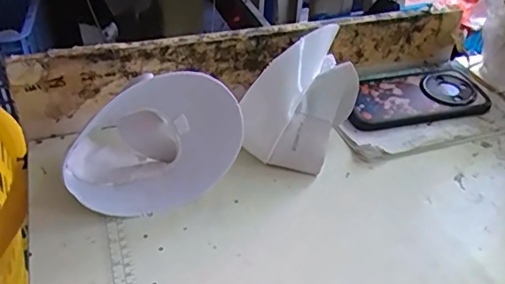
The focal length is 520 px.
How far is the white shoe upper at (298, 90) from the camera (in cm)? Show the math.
Edges: (336, 23), (263, 163)
Real size ≈ 16.0 cm
Size in pixels = sqrt((336 - 263)^2 + (163 - 23)^2) = 158 px
Depth = focal length * real size / size in pixels = 520 * 16.0 / 158 = 52.7 cm
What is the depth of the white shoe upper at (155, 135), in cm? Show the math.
Edges: (70, 146), (242, 145)
Real size ≈ 16.1 cm
Size in pixels = sqrt((242 - 70)^2 + (146 - 145)^2) = 172 px
Depth = focal length * real size / size in pixels = 520 * 16.1 / 172 = 48.7 cm
